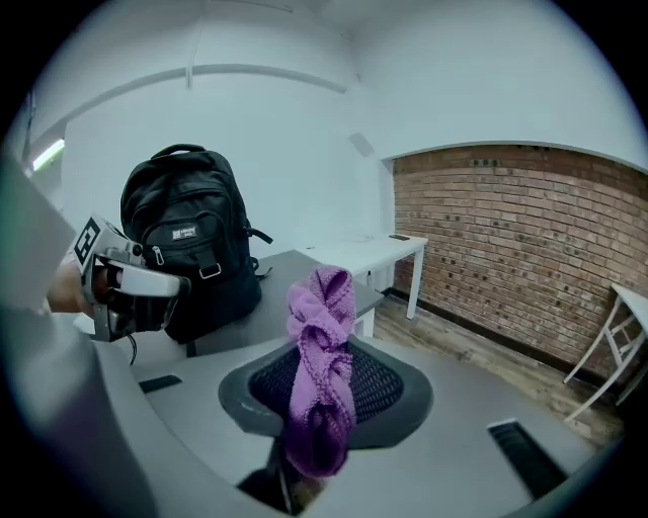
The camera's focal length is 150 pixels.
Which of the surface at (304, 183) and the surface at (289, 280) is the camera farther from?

the surface at (304, 183)

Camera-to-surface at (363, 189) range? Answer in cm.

approximately 132.8 cm

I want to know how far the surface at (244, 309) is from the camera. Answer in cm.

approximately 43.7 cm

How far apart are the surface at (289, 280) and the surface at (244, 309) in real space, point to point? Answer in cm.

approximately 24.0 cm

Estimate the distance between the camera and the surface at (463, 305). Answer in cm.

approximately 102.2 cm

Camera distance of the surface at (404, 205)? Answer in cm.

approximately 129.2 cm

